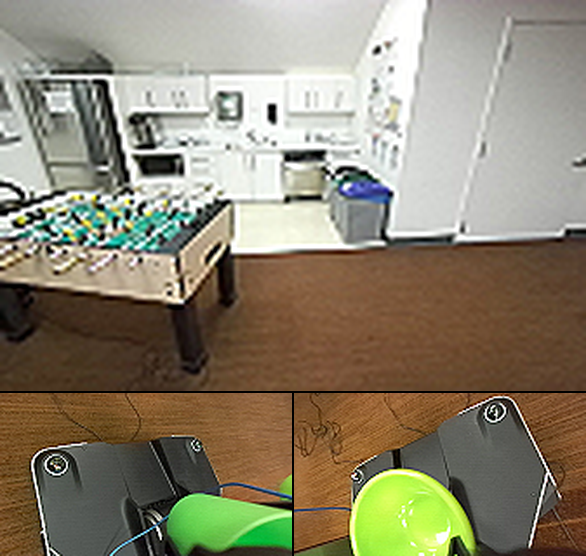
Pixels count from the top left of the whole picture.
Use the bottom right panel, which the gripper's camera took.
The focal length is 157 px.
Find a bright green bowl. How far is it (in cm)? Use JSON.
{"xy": [411, 517], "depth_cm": 15.9}
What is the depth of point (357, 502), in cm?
13.9
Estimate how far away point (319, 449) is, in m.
1.15
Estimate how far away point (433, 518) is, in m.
0.15
